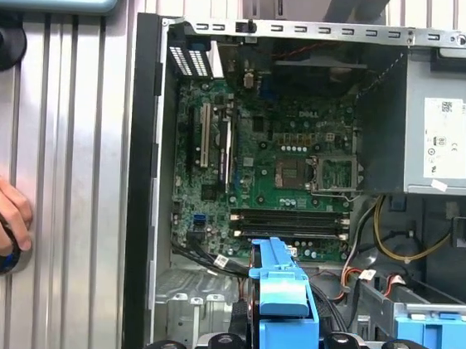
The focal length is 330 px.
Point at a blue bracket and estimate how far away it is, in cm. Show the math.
Pixel: (288, 309)
Edges: (260, 315), (316, 309)
Size in the image = √((316 − 260)² + (315 − 309)²) = 56 px
Actual size ≈ 2.2 cm
Depth = focal length × actual size ÷ size in the image = 330 × 2.2 ÷ 56 = 13.0 cm
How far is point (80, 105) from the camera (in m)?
0.471
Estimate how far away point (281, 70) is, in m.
0.331
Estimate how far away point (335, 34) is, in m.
0.301
